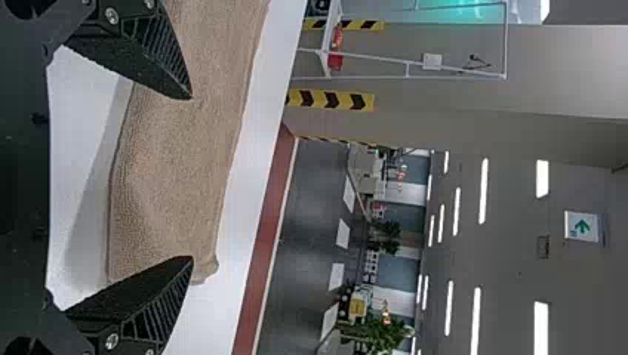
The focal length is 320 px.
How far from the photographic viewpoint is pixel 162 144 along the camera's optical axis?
279 mm

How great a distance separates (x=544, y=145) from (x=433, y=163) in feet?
39.196

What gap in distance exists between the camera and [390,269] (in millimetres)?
14656

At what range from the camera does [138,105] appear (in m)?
0.252

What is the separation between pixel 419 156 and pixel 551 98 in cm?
1346.2

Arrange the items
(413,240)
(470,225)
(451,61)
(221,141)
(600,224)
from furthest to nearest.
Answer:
(413,240), (470,225), (600,224), (451,61), (221,141)

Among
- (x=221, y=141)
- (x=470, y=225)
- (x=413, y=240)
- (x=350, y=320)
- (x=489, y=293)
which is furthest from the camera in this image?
(x=413, y=240)

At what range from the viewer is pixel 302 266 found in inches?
164.94

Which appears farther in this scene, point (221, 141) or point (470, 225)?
point (470, 225)

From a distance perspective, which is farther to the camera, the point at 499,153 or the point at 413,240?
the point at 413,240

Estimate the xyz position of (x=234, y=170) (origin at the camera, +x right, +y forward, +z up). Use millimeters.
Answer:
(-113, 432, 7)

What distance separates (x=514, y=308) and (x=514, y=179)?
177.2cm

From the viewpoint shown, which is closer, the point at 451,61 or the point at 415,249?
the point at 451,61

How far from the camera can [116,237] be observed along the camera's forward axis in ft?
0.795

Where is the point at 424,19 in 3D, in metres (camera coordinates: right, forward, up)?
(0.768, 2.327, 1.140)

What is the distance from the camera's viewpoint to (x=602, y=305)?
2.490m

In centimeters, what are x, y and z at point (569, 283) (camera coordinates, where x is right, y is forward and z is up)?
(231.7, 294.5, -99.2)

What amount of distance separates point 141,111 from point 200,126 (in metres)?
0.072

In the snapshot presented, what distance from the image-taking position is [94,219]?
0.233 m

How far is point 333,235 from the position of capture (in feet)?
20.936

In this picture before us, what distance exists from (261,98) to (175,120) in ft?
0.694

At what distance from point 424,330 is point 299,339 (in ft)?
25.737

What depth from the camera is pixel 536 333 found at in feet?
11.076
